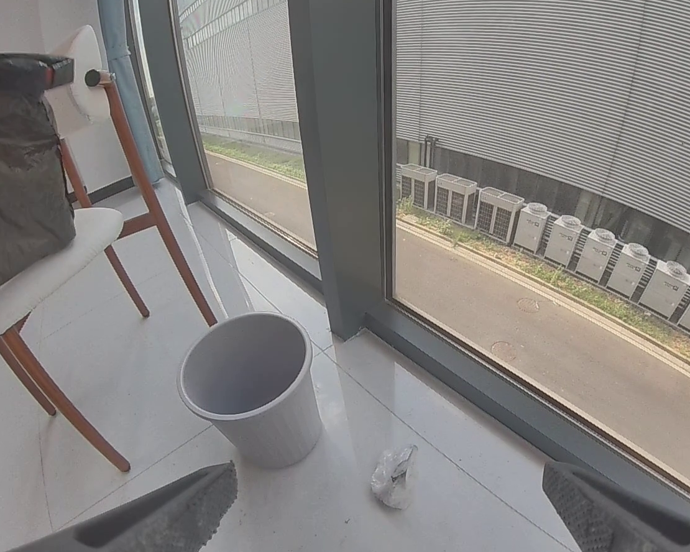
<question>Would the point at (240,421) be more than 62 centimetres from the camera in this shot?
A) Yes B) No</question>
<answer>B</answer>
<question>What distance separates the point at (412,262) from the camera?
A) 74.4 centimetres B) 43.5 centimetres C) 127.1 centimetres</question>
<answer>A</answer>
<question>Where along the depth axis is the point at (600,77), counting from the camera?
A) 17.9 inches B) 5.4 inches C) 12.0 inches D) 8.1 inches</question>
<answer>C</answer>
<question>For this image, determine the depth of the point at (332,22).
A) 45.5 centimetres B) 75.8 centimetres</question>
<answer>A</answer>
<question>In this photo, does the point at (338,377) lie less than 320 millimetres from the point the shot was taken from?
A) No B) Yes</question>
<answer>A</answer>
